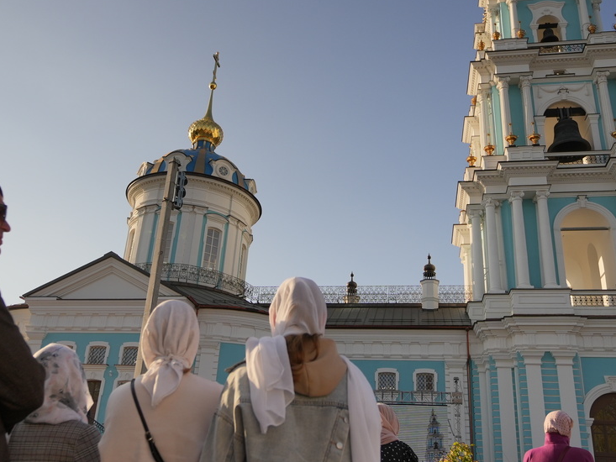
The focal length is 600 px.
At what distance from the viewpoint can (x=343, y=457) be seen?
95.7 inches

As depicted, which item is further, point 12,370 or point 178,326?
point 178,326

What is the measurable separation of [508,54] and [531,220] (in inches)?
265

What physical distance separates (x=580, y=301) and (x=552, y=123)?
711 cm

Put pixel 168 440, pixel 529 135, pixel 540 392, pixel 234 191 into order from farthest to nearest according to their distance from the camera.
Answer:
pixel 234 191
pixel 529 135
pixel 540 392
pixel 168 440

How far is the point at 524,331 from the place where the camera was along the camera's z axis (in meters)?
18.6

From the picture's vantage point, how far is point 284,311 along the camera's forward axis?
8.38ft

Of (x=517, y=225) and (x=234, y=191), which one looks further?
(x=234, y=191)

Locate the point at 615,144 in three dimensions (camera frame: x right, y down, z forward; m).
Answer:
(10.59, -2.93, 20.74)

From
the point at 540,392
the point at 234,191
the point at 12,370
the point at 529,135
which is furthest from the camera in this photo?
the point at 234,191

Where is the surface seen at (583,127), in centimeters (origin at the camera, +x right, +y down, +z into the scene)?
(1039, -387, 2275)

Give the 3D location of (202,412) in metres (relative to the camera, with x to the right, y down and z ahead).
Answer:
(-0.48, 0.83, 2.74)

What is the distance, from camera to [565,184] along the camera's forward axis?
21.1 m

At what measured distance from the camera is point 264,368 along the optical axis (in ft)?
7.68

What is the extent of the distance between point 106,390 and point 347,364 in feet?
64.2

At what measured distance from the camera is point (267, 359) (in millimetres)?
2350

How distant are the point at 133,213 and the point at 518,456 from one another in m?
19.7

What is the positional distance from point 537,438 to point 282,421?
16.9 meters

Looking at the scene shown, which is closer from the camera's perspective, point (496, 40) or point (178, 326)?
point (178, 326)

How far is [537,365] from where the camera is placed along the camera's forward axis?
718 inches

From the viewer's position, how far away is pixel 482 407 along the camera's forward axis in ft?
63.6

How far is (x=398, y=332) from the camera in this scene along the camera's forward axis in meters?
21.4

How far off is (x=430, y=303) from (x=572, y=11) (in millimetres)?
13122
